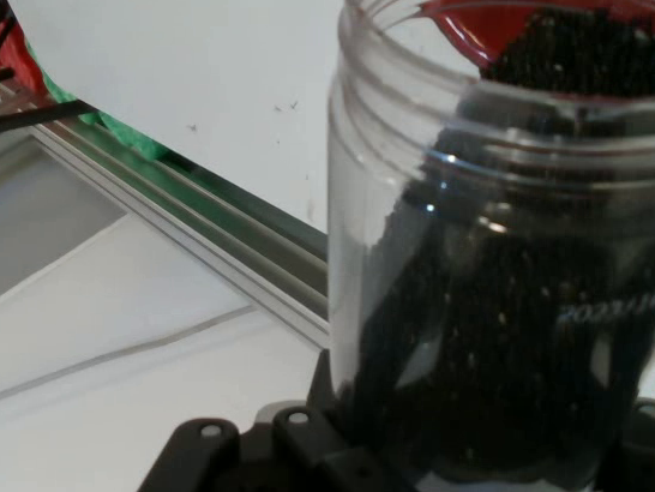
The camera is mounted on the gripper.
How much distance separates the camera from the point at [106, 184], in centimetres? -> 88.2 cm
Estimate the camera's range to the point at [190, 292]. I need it in centimetres. -> 77.3 cm
For this image, determine the depth of the point at [305, 414]. I need it in centimetres. -> 13.5 cm
How far off is the point at [146, 172] from whoever took this picture, in centimetres? -> 84.1 cm
What's the straight distance from the point at [106, 184] over to the point at [136, 227], in centimetres? -> 6.5 cm
Along the viewing direction, how far away is the point at [122, 339], in centimetres? -> 74.8 cm
